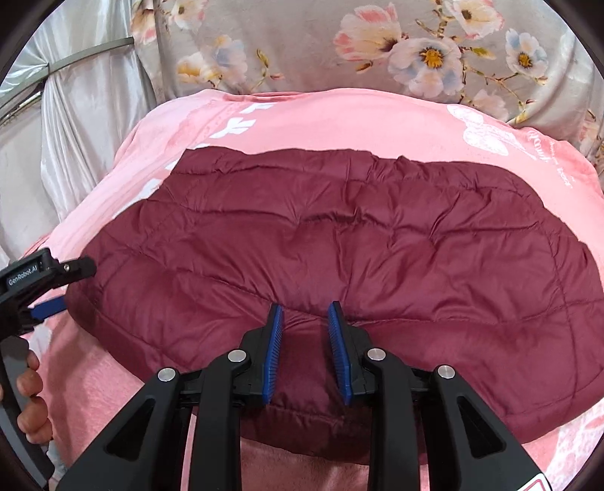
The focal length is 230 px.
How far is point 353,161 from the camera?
0.672 feet

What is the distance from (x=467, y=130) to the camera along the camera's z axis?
1.221 feet

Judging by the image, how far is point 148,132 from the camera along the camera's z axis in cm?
51.4

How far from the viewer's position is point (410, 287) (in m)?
0.115

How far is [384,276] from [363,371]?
6.5 centimetres

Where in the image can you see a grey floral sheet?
(415, 49)

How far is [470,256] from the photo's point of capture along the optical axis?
0.118 metres

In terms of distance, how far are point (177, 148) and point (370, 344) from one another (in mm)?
600

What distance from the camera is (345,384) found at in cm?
6.6

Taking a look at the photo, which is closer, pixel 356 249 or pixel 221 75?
pixel 356 249

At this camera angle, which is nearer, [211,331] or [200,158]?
[211,331]

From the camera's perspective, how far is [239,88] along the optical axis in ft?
2.006

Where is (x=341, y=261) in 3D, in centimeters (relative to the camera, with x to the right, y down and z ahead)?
(2.2, 0.5, 13.6)

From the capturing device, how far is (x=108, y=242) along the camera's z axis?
16.9cm

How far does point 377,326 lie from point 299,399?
0.166 feet

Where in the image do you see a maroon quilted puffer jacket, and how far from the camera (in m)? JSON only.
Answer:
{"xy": [340, 242], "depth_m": 0.146}

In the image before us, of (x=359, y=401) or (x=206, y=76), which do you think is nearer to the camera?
(x=359, y=401)

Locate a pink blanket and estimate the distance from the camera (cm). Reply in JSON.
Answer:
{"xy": [340, 117], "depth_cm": 43.6}

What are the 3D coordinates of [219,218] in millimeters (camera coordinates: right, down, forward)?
(-69, -29, 182)

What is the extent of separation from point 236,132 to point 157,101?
0.447 metres
